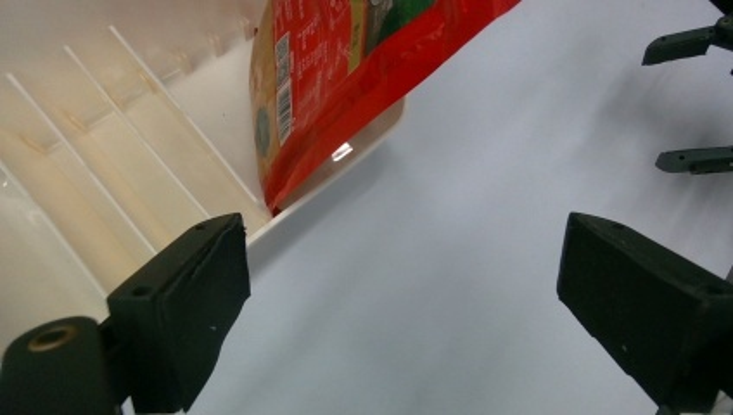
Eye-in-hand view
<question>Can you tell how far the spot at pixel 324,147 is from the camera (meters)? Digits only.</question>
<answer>0.155</answer>
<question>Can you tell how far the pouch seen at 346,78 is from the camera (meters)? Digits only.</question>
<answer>0.141</answer>
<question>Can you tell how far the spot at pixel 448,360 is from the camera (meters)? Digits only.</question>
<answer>0.251</answer>
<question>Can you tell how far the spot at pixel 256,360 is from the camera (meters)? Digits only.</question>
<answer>0.226</answer>
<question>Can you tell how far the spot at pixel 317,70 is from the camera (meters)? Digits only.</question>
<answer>0.162</answer>
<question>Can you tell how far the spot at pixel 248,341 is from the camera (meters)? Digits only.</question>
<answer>0.227</answer>
